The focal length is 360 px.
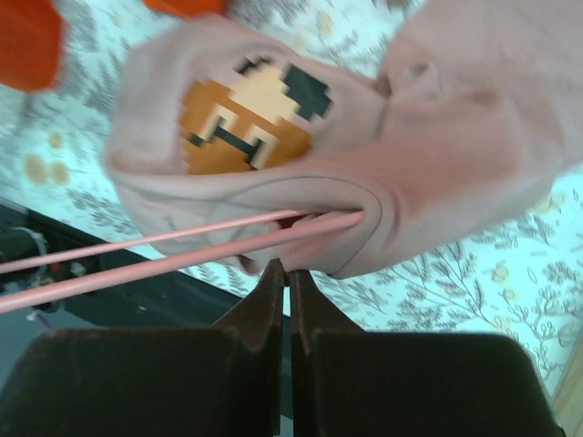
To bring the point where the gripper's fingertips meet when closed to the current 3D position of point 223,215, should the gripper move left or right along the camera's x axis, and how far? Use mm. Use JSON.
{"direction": "left", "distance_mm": 38}

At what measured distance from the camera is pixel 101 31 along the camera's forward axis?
35.8 centimetres

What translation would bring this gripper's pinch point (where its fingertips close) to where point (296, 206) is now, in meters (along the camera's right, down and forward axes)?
(0.004, -0.027, 0.026)

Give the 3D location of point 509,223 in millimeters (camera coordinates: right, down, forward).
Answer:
(170, 1, 278)

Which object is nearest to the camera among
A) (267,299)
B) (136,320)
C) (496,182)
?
(267,299)

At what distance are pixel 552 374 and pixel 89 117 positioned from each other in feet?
1.671

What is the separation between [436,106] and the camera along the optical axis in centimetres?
22.5

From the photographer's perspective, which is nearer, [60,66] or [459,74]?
[60,66]

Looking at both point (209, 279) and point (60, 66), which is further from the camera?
point (209, 279)

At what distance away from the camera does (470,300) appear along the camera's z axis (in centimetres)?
30.2

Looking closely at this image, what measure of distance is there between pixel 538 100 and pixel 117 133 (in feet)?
1.040

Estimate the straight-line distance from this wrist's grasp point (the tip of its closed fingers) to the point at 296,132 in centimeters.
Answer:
13.1

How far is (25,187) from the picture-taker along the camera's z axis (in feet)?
1.478

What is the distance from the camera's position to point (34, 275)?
443mm

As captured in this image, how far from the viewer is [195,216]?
219mm

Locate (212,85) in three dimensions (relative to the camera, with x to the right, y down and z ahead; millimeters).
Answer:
(-59, -102, 266)

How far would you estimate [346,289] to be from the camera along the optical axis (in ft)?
1.106

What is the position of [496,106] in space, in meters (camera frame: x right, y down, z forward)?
(0.123, -0.070, 0.214)

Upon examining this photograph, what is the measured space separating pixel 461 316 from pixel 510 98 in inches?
7.12

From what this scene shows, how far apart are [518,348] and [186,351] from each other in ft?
0.105

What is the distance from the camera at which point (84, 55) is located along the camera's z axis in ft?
1.222

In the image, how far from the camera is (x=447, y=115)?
0.720ft

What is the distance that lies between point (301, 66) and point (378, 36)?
77 mm

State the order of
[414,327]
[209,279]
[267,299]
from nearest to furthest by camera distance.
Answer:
1. [267,299]
2. [414,327]
3. [209,279]

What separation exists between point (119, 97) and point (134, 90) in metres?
0.018

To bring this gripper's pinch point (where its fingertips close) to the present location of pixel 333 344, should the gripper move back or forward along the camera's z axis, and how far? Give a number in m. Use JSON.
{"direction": "back", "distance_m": 0.116}

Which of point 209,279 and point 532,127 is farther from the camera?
point 209,279
